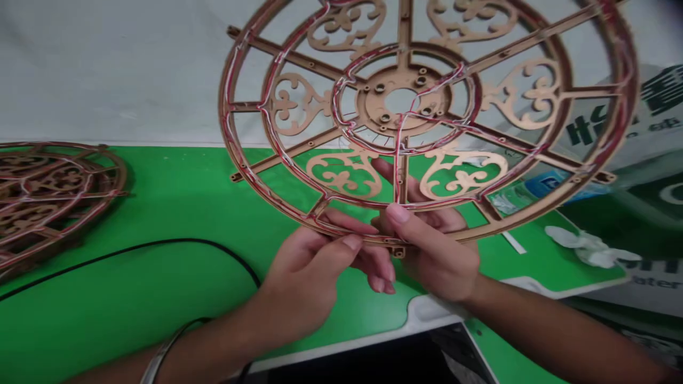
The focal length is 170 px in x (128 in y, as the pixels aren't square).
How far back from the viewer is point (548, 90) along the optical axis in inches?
4.14

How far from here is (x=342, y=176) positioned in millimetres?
118

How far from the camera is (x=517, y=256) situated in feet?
0.835

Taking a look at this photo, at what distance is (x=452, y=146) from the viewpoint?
11.2 cm

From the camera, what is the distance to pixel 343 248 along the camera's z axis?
0.313 feet

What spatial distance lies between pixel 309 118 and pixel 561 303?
14.00 inches

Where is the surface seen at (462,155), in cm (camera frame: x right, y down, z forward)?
(7.7, -3.2, 11.1)

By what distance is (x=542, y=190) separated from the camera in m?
0.247

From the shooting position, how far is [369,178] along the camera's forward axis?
11.6cm

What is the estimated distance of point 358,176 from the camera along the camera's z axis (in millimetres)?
117

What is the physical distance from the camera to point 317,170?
0.391ft

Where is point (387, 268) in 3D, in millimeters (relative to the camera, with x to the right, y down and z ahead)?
(28, 66, 111)

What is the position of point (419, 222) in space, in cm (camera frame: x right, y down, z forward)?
(4.7, 2.6, 10.7)
